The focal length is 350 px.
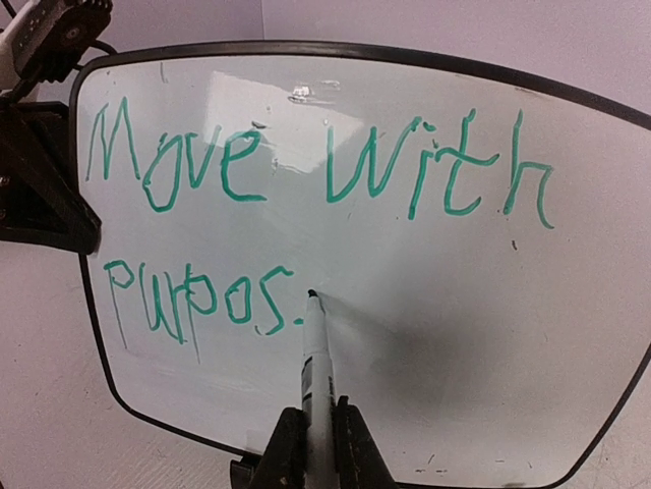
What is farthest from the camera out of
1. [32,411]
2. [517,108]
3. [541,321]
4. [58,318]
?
[58,318]

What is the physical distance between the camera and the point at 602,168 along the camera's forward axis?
0.096 m

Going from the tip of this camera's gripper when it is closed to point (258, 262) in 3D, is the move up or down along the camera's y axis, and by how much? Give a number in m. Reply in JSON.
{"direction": "up", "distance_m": 0.045}

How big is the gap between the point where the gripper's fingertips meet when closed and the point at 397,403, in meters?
0.063

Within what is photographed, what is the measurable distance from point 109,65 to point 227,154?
72mm

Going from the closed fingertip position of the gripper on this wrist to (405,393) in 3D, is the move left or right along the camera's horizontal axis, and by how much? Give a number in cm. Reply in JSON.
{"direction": "right", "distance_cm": 3.6}

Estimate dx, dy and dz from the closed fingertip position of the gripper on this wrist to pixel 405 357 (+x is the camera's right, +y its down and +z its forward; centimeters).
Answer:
(3.3, -0.6, 4.1)

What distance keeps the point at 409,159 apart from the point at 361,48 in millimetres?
41

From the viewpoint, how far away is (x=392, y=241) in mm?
122

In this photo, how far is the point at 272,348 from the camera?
14.7 cm

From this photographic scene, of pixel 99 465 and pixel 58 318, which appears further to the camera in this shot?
pixel 58 318

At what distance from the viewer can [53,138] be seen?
14.2cm

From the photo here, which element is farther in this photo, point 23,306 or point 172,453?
point 23,306

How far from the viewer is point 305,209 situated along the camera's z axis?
0.407 feet

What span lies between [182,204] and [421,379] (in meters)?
0.123

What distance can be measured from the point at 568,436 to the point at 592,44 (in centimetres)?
47.4

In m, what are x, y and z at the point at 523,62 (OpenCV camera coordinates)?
(0.299, -0.265, 0.402)

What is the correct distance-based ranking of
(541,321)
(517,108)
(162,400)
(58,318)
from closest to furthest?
(517,108)
(541,321)
(162,400)
(58,318)

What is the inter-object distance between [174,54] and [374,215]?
3.88 inches

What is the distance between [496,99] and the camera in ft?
0.324

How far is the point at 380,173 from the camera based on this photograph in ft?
0.377

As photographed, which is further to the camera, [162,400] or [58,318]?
[58,318]

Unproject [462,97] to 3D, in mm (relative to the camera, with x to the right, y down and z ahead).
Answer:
(47, -48, 101)

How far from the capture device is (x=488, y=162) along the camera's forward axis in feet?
0.348

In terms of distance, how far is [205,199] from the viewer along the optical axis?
13.1cm

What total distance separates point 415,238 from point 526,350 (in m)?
0.070

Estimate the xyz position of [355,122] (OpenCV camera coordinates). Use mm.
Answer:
(13, -41, 111)
